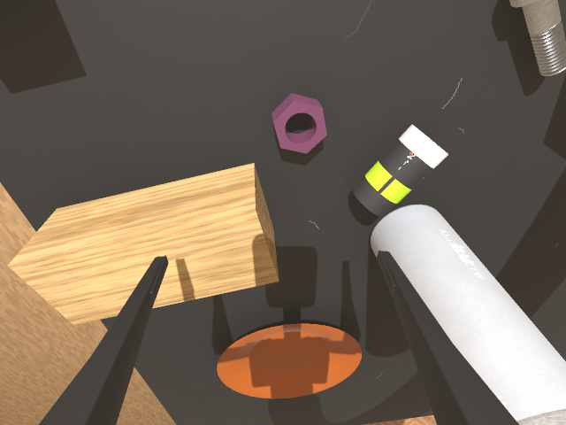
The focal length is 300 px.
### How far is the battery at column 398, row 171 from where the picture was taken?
167 millimeters

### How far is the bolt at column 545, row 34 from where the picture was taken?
141 millimeters

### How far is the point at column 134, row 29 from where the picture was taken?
137 millimeters

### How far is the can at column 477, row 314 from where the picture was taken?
139 millimeters

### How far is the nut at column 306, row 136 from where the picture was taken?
166 millimeters

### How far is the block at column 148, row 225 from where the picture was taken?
151 millimeters

